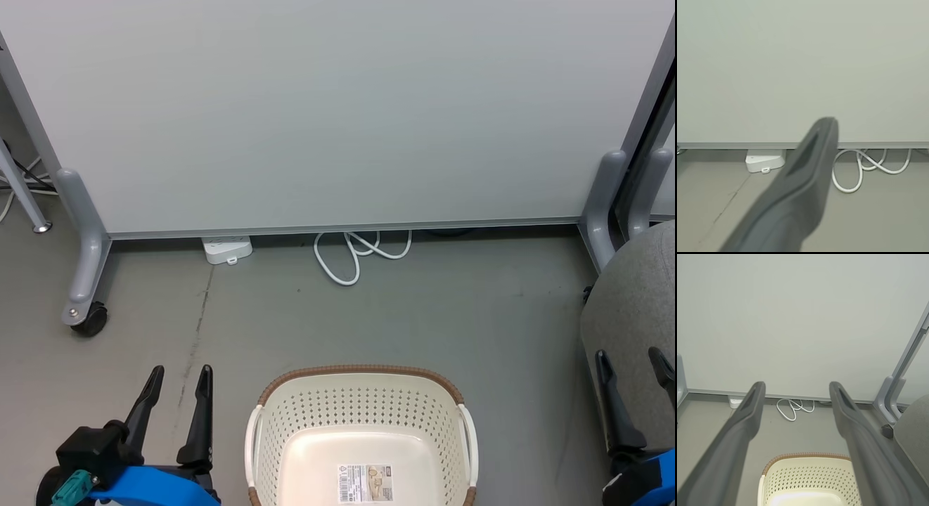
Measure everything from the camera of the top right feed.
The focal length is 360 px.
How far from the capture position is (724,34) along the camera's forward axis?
2.593ft

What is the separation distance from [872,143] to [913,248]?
0.27 meters

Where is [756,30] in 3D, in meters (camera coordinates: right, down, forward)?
(-0.089, -0.193, 0.758)

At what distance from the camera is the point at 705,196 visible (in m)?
0.94

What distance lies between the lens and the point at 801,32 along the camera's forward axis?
727 millimetres

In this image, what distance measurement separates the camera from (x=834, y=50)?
2.378ft

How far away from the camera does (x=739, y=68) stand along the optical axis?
829mm

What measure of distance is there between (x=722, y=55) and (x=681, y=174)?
1.243 feet

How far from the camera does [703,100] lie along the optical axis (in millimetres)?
917

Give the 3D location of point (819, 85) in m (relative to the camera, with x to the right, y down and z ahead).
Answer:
(0.035, -0.088, 0.788)

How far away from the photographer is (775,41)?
0.76 meters

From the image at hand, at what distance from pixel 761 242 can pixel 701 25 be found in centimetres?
78.0

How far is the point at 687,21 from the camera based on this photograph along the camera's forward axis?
31.57 inches

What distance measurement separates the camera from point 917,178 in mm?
803

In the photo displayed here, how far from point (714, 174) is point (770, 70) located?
35.1 centimetres

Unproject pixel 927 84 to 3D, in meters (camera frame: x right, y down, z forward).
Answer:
(0.250, -0.086, 0.697)

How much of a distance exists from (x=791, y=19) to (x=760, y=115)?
0.26m
